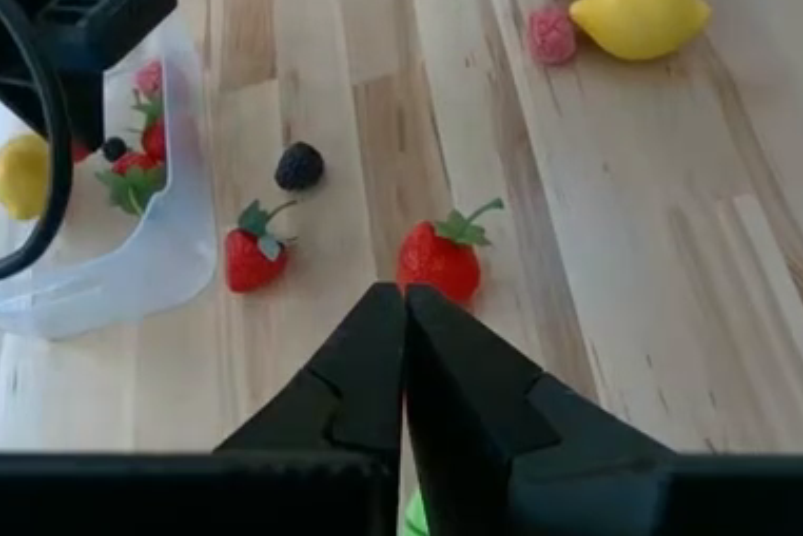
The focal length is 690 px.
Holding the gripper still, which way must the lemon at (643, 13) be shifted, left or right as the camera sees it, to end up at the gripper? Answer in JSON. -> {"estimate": "left"}
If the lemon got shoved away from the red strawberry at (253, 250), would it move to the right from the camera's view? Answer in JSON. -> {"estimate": "yes"}
